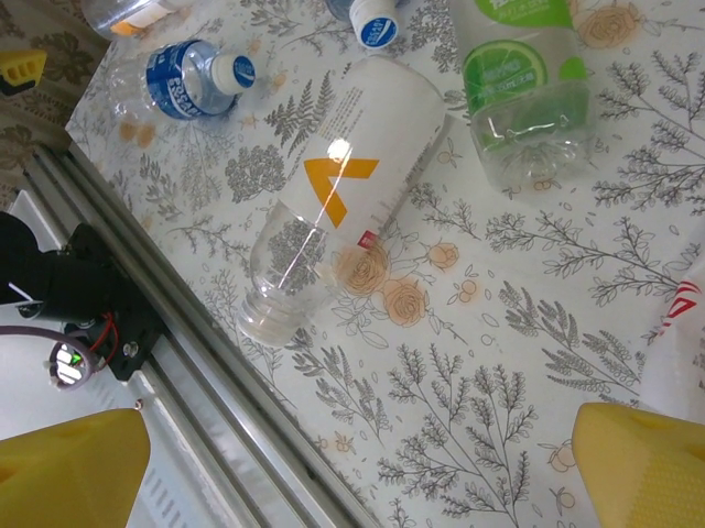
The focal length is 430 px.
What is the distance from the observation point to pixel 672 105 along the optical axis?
0.221 meters

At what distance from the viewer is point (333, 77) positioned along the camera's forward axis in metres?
0.343

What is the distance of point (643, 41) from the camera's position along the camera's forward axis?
23.3 centimetres

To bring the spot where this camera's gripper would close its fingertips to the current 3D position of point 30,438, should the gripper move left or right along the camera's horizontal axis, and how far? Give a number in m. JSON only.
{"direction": "left", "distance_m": 0.059}

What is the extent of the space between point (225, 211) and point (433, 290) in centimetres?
20.6

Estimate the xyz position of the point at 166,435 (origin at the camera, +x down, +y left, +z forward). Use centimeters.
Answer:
(14.4, 15.8, 35.7)

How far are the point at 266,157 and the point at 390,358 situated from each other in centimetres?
20.1

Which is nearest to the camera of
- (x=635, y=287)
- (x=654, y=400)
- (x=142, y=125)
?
(x=654, y=400)

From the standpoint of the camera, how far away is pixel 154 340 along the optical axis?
15.26 inches

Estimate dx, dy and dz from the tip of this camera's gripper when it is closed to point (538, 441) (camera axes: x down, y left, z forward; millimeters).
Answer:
(57, -93, 128)

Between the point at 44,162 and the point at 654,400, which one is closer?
the point at 654,400

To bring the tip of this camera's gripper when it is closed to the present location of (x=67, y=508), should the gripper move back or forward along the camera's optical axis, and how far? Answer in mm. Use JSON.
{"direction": "back", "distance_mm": 24}

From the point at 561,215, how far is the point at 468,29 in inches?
4.45

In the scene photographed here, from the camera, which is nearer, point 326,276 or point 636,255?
point 636,255

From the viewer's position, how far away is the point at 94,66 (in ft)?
1.974

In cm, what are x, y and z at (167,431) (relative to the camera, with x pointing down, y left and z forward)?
(14.1, 15.7, 35.7)

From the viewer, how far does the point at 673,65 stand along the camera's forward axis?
0.224 meters

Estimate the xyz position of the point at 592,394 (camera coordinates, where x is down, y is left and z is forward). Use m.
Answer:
(0.066, -0.119, 0.214)

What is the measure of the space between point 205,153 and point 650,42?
0.351 metres

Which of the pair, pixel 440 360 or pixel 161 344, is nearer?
pixel 440 360

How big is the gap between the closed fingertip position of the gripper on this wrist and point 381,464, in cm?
19.0

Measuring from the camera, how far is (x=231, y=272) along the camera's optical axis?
35.8 centimetres

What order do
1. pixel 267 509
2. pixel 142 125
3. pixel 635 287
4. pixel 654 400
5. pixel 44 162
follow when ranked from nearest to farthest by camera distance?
pixel 654 400
pixel 635 287
pixel 267 509
pixel 142 125
pixel 44 162

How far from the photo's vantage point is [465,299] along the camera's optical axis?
255mm

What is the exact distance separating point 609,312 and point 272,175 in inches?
10.26

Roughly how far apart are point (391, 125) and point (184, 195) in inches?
9.99

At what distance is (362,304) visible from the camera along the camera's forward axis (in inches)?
11.40
